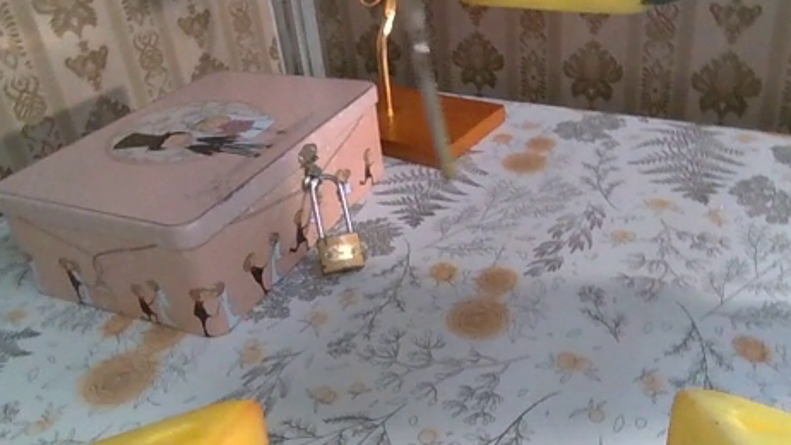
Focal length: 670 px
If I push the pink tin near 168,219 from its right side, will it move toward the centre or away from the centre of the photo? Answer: away from the centre
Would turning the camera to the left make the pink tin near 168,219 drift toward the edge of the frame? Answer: no
